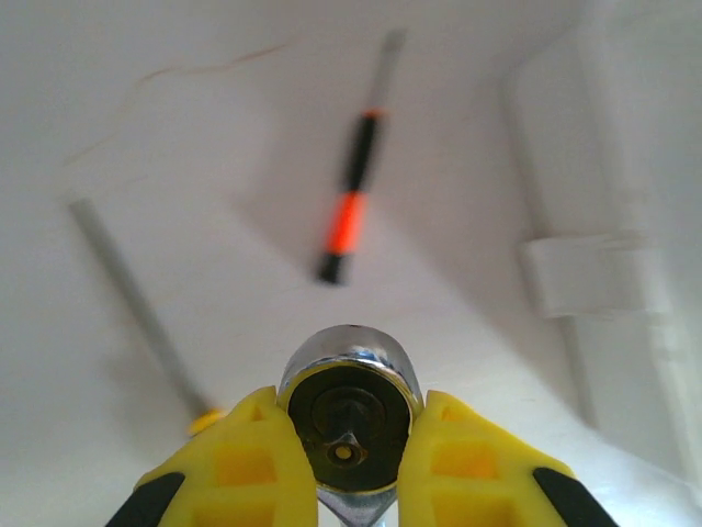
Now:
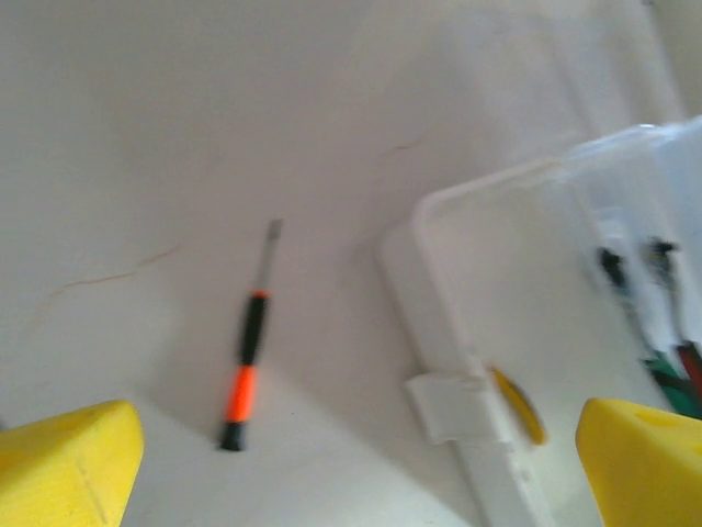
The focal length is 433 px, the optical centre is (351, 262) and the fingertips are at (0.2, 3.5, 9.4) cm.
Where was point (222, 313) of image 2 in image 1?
[327, 131]
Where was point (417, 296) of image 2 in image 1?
[561, 137]
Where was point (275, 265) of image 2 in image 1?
[392, 82]
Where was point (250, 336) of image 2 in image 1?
[358, 160]
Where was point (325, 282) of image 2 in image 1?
[445, 115]
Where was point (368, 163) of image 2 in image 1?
out of view
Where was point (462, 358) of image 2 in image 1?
[615, 208]
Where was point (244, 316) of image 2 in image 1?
[352, 138]
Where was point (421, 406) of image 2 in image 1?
[540, 273]
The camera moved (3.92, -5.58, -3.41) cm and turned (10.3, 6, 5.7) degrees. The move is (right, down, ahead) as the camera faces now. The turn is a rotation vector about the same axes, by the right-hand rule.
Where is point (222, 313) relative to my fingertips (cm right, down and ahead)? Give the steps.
In image 1: (327, 131)
Lens distortion: small
Without the rotation = (327, 131) rotated by (-10.3, -6, -5.7) degrees = (274, 216)
Parallax in y = 216 - 313 = -97 px
Pixels from centre = 216 - 262 = -46 px
Depth = (focal length * move down - pixels from centre * move ahead) / parallax = (433 * (-5.58) - (-46) * (-3.41)) / (-97) = (-2416.14 - 156.86) / (-97) = -2573 / (-97) = 26.5 cm
Right of the camera = (x - centre x) * depth / focal length = (222 - 351) * 26.5 / 433 = -7.9 cm
Down from the camera = (y - centre y) * depth / focal length = (313 - 262) * 26.5 / 433 = 3.1 cm
From the fingertips = (right, down, depth) - fingertips = (-7.9, 3.1, 26.5) - (0.2, 3.5, 9.4) = (-8.1, -0.4, 17.1) cm
Would the fingertips close on that exact spot? no
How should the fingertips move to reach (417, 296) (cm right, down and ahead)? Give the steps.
In image 1: (561, 137)
Lens distortion: small
Without the rotation = (561, 137) rotated by (-10.3, -6, -5.7) degrees = (492, 205)
Parallax in y = 205 - 296 = -91 px
Pixels from centre = 205 - 262 = -57 px
Depth = (focal length * move down - pixels from centre * move ahead) / parallax = (433 * (-5.58) - (-57) * (-3.41)) / (-91) = (-2416.14 - 194.37) / (-91) = -2610.51 / (-91) = 28.7 cm
Right of the camera = (x - centre x) * depth / focal length = (417 - 351) * 28.7 / 433 = 4.4 cm
Down from the camera = (y - centre y) * depth / focal length = (296 - 262) * 28.7 / 433 = 2.3 cm
From the fingertips = (right, down, depth) - fingertips = (4.4, 2.3, 28.7) - (0.2, 3.5, 9.4) = (4.2, -1.2, 19.3) cm
Would the fingertips close on that exact spot? no
